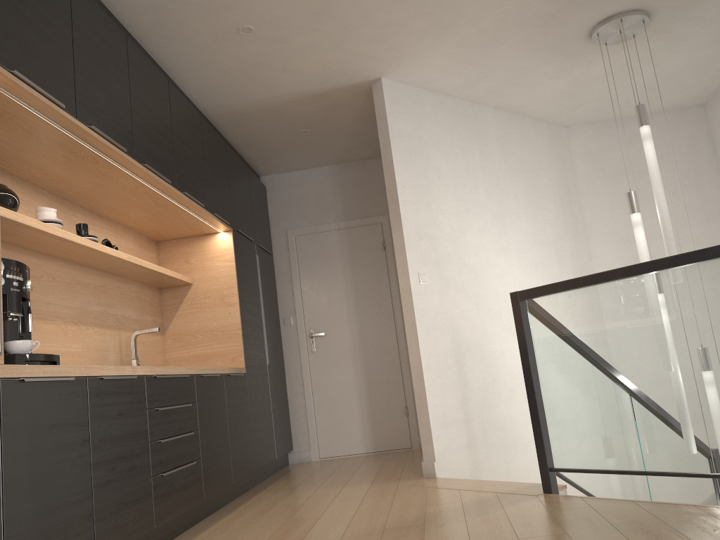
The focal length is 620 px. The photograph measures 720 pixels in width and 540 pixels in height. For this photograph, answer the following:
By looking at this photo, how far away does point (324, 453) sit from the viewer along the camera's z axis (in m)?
5.56

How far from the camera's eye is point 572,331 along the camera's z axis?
2972 mm

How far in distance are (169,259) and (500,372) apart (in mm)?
2590

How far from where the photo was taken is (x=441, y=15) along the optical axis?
3.68m

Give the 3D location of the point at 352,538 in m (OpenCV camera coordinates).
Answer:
(-0.03, 1.15, 2.66)

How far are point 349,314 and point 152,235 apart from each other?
196cm

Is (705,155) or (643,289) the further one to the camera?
(705,155)

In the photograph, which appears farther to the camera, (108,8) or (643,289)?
(108,8)

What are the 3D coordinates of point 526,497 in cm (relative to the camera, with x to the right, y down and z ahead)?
(81, 110, 302)

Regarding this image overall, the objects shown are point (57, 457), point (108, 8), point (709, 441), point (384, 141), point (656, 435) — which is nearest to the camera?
point (57, 457)

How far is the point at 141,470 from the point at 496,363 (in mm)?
2584

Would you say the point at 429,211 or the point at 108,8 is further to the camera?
the point at 429,211

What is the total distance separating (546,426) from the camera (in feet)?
10.2

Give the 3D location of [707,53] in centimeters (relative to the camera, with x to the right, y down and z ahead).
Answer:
(257, -161, 462)

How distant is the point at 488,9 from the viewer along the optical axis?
3680 millimetres

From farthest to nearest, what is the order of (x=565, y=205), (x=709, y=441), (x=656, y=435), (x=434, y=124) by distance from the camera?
(x=565, y=205) → (x=434, y=124) → (x=656, y=435) → (x=709, y=441)

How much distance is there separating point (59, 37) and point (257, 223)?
9.67 ft

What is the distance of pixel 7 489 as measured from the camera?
1.92 meters

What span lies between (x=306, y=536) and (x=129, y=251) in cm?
238

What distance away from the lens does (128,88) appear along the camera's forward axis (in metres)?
3.22

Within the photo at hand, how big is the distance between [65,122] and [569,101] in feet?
13.1

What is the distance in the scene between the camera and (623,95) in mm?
5210

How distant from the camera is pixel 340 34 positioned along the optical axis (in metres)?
3.74
